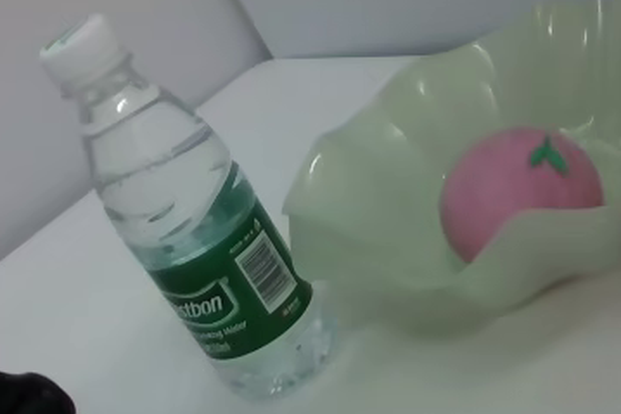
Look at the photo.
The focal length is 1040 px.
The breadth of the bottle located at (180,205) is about 5.6 centimetres.
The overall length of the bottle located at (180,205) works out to 17.8 centimetres.
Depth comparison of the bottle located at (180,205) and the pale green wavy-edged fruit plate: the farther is the pale green wavy-edged fruit plate.
